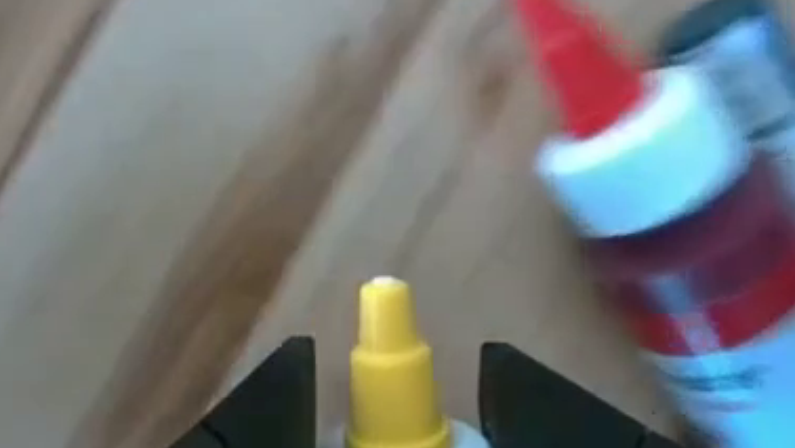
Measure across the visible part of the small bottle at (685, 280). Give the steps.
Physical size ≈ 2.9 cm
Opposite edges: (627, 320), (792, 208)
Size in pixels = sqrt((792 - 627)^2 + (320 - 208)^2) = 199 px
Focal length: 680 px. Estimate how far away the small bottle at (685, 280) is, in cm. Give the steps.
Distance from the camera = focal length * physical size / size in pixels = 680 * 2.9 / 199 = 9.9 cm
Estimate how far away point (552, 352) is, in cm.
12.9
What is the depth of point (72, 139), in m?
0.100
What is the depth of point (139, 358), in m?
0.107
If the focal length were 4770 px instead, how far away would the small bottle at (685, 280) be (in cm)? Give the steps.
Distance from the camera = focal length * physical size / size in pixels = 4770 * 2.9 / 199 = 69.5 cm
